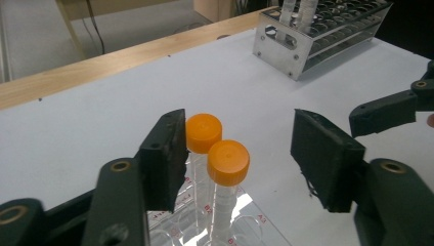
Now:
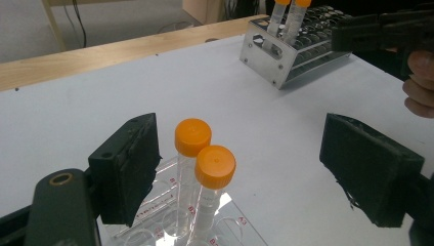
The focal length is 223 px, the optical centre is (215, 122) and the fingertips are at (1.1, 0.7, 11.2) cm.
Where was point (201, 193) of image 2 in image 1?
[216, 191]
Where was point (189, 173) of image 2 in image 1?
[204, 171]
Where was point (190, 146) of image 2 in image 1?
[201, 142]
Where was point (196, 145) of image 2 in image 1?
[206, 140]
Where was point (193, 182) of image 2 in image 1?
[209, 180]
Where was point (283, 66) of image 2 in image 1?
[298, 56]
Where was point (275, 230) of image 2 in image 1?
[298, 227]
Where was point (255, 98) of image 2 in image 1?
[271, 92]
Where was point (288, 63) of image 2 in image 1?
[303, 52]
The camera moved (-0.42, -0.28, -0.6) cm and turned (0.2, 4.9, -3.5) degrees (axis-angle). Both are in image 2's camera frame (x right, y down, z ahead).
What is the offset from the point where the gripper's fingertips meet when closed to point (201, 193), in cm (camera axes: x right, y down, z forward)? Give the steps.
In image 1: (216, 191)
Lens distortion: small
With the camera's turn undone = (216, 191) rotated by (-0.2, -4.9, 3.5) degrees = (193, 191)
Disparity in x = 193 − 201 = -8 px, too small to triangulate
Depth ≈ 12.7 cm
Right of the camera = (x − centre x) × depth ÷ focal length = (201 − 215) × 12.7 ÷ 223 = -0.8 cm
Down from the camera = (y − centre y) × depth ÷ focal length = (193 − 122) × 12.7 ÷ 223 = 4.0 cm
From the fingertips = (right, down, depth) − fingertips = (-0.8, 4.0, 12.7) − (1.1, 0.7, 11.2) = (-1.9, 3.3, 1.5) cm
Would the fingertips close on that exact spot? no
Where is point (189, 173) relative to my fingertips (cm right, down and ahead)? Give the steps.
In image 1: (204, 171)
Lens distortion: small
With the camera's turn undone = (204, 171) rotated by (-0.2, -4.9, 3.5) degrees = (182, 171)
Disparity in x = 182 − 189 = -7 px, too small to triangulate
Depth ≈ 13.9 cm
Right of the camera = (x − centre x) × depth ÷ focal length = (189 − 215) × 13.9 ÷ 223 = -1.6 cm
Down from the camera = (y − centre y) × depth ÷ focal length = (173 − 122) × 13.9 ÷ 223 = 3.2 cm
From the fingertips = (right, down, depth) − fingertips = (-1.6, 3.2, 13.9) − (1.1, 0.7, 11.2) = (-2.7, 2.5, 2.7) cm
Would the fingertips close on that exact spot? no
